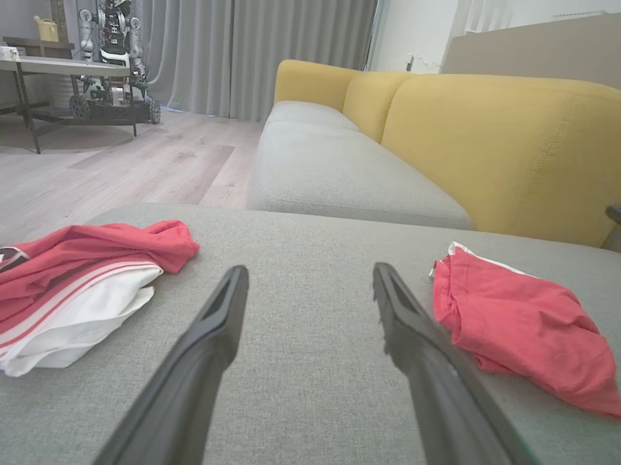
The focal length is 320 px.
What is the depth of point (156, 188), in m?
1.444
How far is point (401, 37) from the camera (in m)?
2.335
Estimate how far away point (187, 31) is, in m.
3.129
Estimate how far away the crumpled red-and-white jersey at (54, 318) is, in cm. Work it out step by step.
Real span ~ 10.1 cm
Edge pixels: (32, 241), (68, 365)
Span in pixels = sqrt((68 - 32)**2 + (365 - 241)**2) = 129 px
Depth = focal length * real span / span in pixels = 320 * 10.1 / 129 = 25.1 cm
